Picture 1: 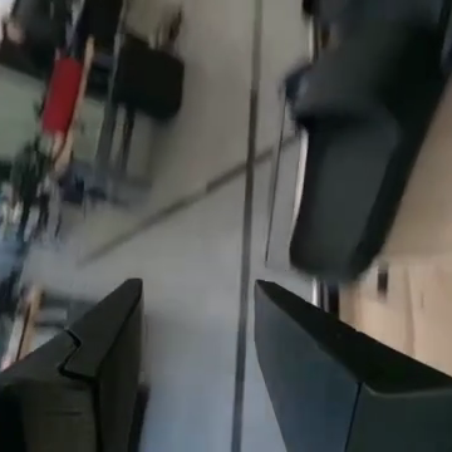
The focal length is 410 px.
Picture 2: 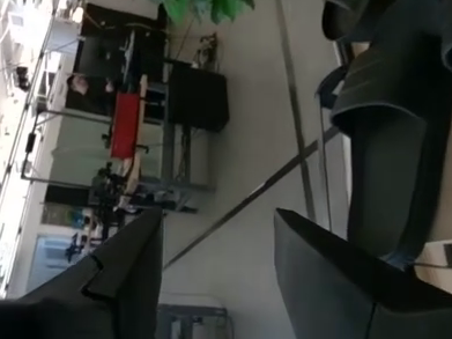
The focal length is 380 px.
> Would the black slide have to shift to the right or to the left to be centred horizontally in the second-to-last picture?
Left.
